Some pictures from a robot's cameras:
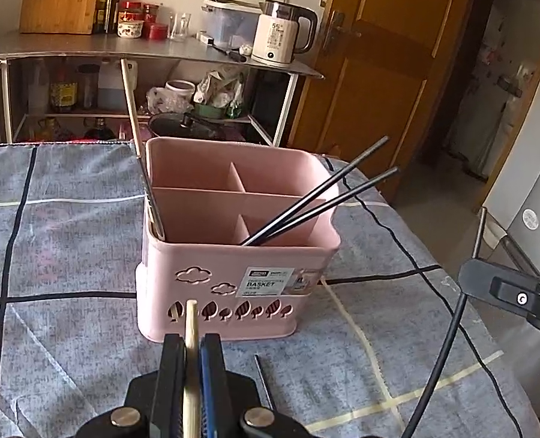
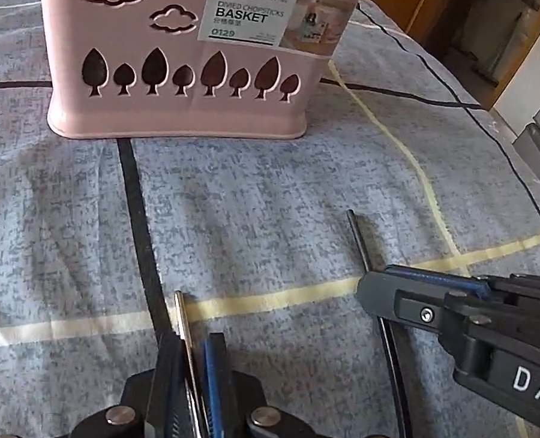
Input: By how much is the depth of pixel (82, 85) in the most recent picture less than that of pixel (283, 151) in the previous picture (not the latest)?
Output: 17.6cm.
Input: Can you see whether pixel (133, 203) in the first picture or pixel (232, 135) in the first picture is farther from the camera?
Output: Pixel (232, 135) in the first picture.
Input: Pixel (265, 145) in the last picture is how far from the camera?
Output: 19.5cm.
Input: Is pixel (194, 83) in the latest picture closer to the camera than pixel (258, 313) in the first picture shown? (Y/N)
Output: Y.
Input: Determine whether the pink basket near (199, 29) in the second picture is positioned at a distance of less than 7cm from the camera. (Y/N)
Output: N.
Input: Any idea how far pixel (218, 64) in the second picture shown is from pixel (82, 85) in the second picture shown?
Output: 6.4cm.
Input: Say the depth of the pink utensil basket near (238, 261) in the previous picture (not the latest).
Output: 25.7cm.
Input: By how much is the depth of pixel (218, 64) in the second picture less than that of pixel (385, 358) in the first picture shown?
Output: 17.7cm.
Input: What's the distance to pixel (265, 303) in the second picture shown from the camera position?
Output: 14.1cm.
